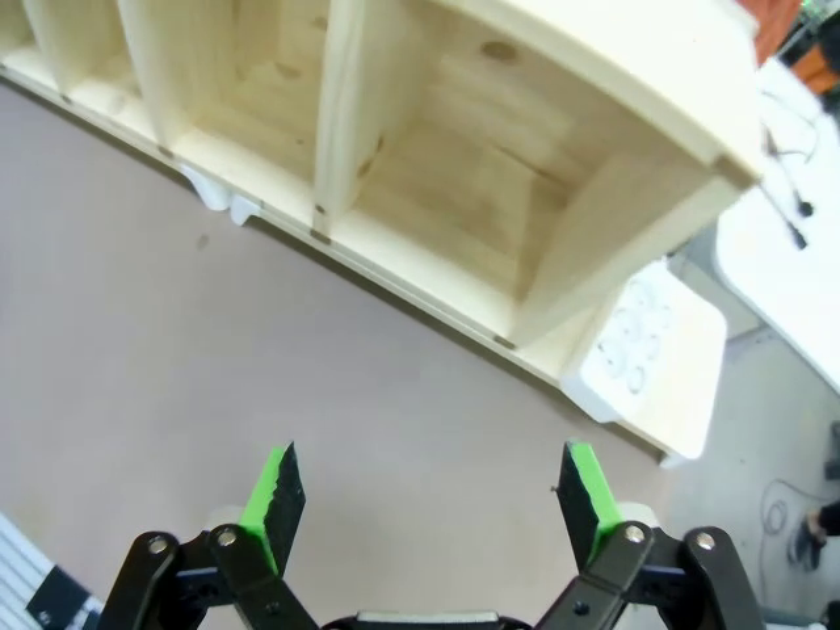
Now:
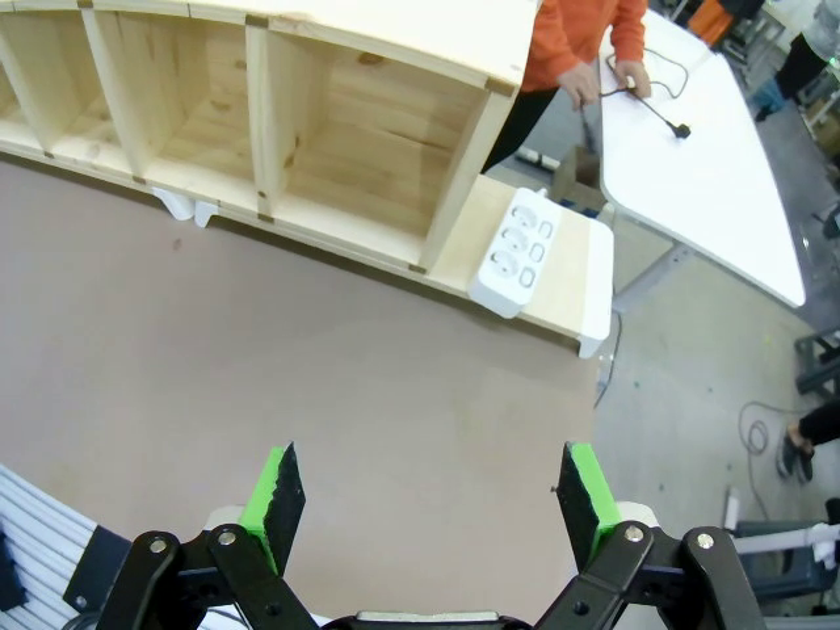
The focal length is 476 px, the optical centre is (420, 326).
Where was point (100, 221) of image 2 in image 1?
[115, 191]
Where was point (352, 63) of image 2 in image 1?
[472, 51]
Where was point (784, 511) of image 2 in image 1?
[783, 596]
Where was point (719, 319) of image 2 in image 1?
[767, 388]
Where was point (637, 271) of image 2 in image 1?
hidden
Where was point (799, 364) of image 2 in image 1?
[832, 448]
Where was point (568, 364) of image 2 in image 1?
[647, 472]
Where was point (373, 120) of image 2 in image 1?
[480, 128]
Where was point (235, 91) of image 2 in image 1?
[310, 56]
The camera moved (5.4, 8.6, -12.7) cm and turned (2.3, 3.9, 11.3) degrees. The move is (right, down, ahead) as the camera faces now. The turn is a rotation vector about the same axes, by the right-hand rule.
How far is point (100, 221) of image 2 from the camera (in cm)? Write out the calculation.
Same point in image 1: (115, 191)
Lens distortion: too large to triangulate
Depth ~ 54.7 cm
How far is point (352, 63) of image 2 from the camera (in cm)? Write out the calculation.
Same point in image 1: (472, 51)
Lens distortion: too large to triangulate
Depth ~ 51.3 cm
